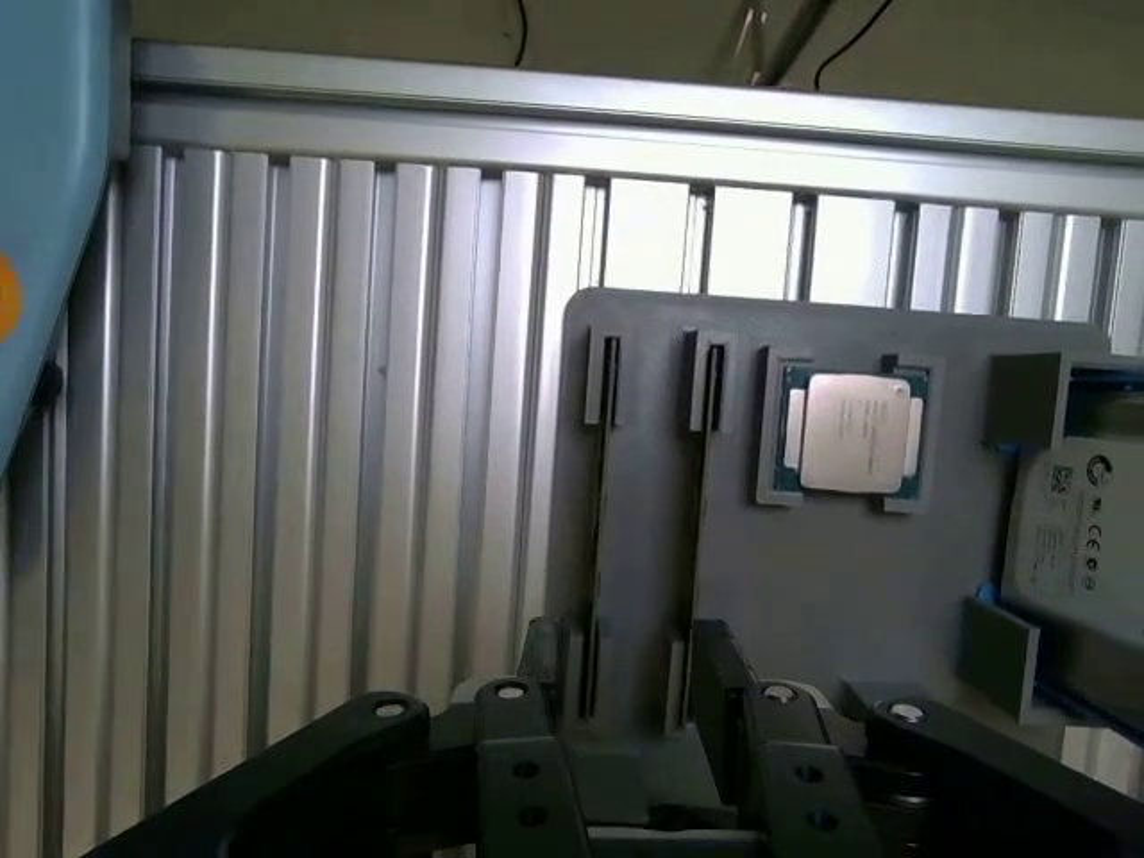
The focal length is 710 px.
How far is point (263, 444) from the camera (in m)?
0.275
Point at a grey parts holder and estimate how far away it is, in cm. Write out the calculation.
Position in the image: (835, 590)
Edges: (552, 506), (998, 537)
Span in pixels = √((998 − 552)² + (537 − 506)²) = 447 px
Actual span ≈ 17.2 cm
Distance from the camera = focal length × actual span / span in pixels = 710 × 17.2 / 447 = 27.3 cm
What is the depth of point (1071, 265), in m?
0.272
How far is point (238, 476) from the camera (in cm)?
27.4
